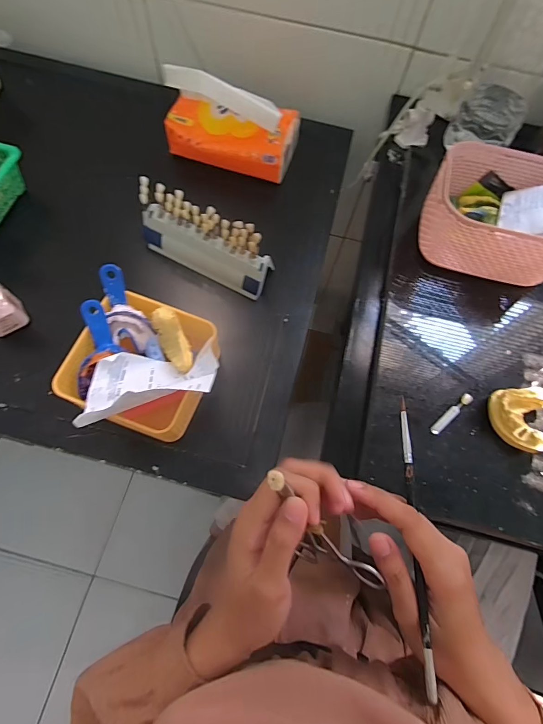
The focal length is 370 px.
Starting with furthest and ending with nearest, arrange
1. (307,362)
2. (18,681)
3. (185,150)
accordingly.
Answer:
(18,681) → (185,150) → (307,362)

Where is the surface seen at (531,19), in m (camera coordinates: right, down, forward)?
(0.302, -0.397, 0.425)

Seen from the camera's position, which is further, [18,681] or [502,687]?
[18,681]

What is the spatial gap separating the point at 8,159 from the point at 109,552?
3.287ft

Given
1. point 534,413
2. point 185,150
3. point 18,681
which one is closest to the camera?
point 534,413

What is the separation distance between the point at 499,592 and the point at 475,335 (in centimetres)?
36.2

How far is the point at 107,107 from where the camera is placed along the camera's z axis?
0.673 meters

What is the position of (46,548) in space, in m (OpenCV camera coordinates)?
(-0.744, 0.617, 1.217)

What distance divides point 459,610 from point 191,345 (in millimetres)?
333

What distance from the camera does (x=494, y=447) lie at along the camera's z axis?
0.368 m

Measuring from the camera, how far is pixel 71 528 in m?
1.274

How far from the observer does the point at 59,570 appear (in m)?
1.245

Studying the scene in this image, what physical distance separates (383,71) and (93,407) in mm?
687

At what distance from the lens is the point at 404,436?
0.918ft

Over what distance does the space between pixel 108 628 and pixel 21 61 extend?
128.1cm

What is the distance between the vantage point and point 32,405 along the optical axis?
43.2 cm

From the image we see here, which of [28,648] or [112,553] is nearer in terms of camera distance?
[112,553]

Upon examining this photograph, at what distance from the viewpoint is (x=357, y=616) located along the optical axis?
424 mm

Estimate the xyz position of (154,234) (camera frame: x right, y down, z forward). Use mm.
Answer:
(-155, -169, 487)

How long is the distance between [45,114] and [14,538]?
3.912 feet

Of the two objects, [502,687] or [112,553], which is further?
[112,553]

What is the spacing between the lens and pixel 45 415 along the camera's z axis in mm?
428

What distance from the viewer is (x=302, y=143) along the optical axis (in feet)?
1.932
